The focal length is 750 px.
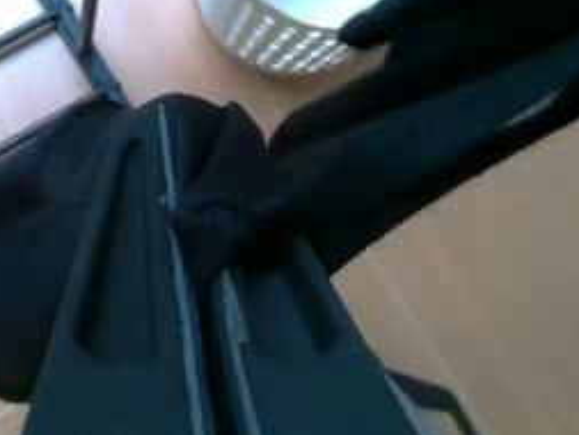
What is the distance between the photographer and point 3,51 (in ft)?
3.941

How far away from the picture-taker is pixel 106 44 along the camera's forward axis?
1266mm

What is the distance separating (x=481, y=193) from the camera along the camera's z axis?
147.6cm

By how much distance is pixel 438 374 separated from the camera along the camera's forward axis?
1.390 m

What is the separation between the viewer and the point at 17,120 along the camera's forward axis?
1.199m

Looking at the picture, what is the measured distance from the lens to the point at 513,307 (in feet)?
4.763

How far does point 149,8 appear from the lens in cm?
129.9

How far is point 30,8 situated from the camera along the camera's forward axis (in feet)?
4.015
